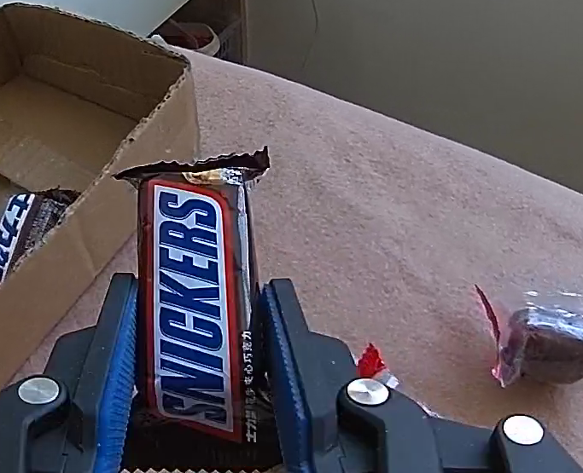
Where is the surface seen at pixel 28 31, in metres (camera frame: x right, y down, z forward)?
(-0.168, -0.131, 0.289)

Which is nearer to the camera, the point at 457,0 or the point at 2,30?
the point at 2,30

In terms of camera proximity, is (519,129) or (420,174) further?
(519,129)

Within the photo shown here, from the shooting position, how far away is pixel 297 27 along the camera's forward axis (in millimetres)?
753

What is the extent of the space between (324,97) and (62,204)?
0.173 meters

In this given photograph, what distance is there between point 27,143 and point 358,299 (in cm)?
20.9

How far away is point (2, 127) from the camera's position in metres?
0.287

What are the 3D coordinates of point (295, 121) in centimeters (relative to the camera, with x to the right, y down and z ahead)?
(0.3, -6.8, 30.8)

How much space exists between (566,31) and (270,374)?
0.649 meters

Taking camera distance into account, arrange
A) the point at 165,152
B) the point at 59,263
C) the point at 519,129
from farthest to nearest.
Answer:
1. the point at 519,129
2. the point at 165,152
3. the point at 59,263

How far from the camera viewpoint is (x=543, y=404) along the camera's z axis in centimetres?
22.0

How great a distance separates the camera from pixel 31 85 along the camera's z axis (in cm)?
31.3

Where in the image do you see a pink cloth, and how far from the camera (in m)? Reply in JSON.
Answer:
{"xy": [534, 235], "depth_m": 0.272}

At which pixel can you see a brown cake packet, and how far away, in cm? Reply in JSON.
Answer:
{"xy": [547, 333], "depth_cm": 20.4}

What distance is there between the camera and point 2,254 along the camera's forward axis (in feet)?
0.722

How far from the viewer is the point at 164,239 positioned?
0.111 meters

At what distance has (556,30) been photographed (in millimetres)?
574

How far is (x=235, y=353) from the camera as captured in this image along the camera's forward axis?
0.345 feet

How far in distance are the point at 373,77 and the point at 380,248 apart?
55.5 cm

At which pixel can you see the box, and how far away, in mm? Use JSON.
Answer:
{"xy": [167, 120], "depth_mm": 234}
